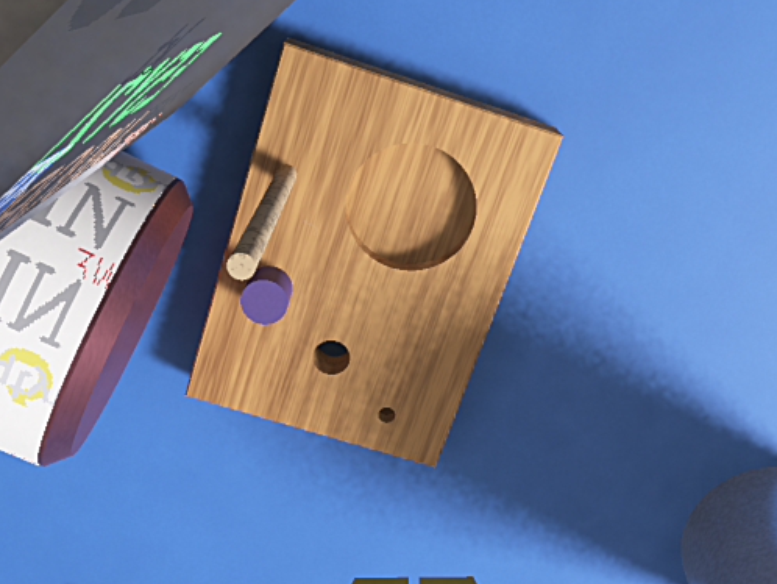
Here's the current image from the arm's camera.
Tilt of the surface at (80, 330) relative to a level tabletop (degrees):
18°
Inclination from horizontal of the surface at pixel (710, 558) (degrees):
84°
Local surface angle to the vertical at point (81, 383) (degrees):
45°
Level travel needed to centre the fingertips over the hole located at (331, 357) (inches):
1 in
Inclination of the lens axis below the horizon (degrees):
71°
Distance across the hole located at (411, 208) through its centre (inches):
1 in
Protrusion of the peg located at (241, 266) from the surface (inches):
3 in
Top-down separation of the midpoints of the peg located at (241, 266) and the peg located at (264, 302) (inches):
1 in
